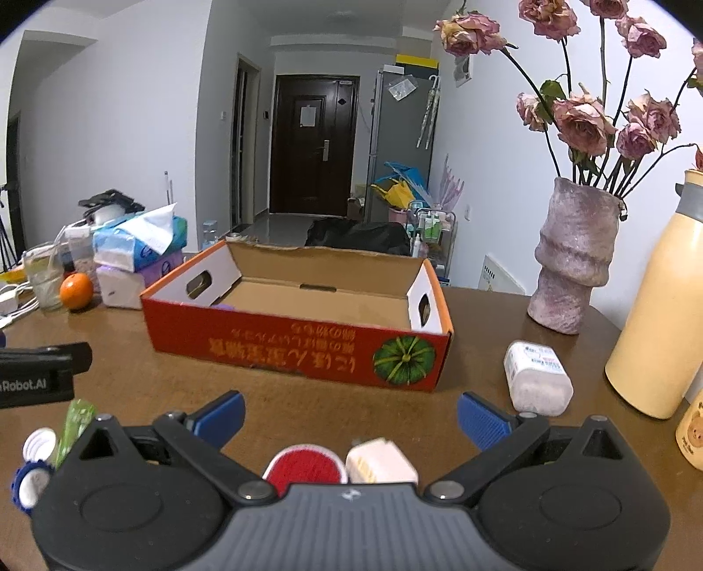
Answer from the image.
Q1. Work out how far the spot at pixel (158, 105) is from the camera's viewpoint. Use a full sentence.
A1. The spot at pixel (158, 105) has a depth from the camera of 1.91 meters.

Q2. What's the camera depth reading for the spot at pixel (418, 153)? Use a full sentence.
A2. Relative to the camera, the spot at pixel (418, 153) sits at a depth of 2.59 meters.

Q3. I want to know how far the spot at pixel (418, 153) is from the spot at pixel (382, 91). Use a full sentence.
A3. The vector from the spot at pixel (418, 153) to the spot at pixel (382, 91) has a length of 0.65 meters.

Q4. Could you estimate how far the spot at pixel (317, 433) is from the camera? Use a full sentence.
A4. Seen from the camera, the spot at pixel (317, 433) lies at a depth of 0.26 meters.

